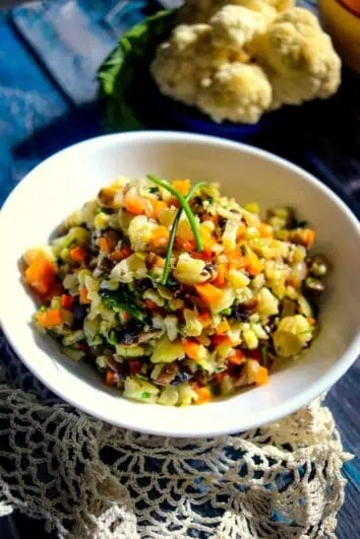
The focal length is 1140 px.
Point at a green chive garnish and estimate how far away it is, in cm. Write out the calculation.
Pixel: (177, 221)
Edges: (164, 285), (180, 194)
Apparent span = sqrt((180 - 164)^2 + (285 - 194)^2) = 92 px
True span: about 4.2 cm
Depth = focal length * true span / apparent span = 1140 * 4.2 / 92 = 52.0 cm
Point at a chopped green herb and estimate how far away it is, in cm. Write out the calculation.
Pixel: (183, 205)
Edges: (150, 174), (201, 250)
Apparent span = sqrt((201 - 150)^2 + (250 - 174)^2) = 92 px
True span: about 4.2 cm
Depth = focal length * true span / apparent span = 1140 * 4.2 / 92 = 52.0 cm
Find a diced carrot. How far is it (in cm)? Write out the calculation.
Pixel: (41, 274)
Edges: (40, 254), (41, 293)
Apparent span = sqrt((41 - 40)^2 + (293 - 254)^2) = 39 px
True span: about 1.9 cm
Depth = focal length * true span / apparent span = 1140 * 1.9 / 39 = 55.5 cm
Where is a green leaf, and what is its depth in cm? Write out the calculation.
Pixel: (130, 69)
Edges: (106, 127), (159, 11)
Apparent span = sqrt((159 - 106)^2 + (127 - 11)^2) = 128 px
True span: about 7.5 cm
Depth = focal length * true span / apparent span = 1140 * 7.5 / 128 = 66.8 cm
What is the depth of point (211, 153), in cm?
59.6
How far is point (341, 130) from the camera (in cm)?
69.2
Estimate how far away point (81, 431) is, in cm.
51.5
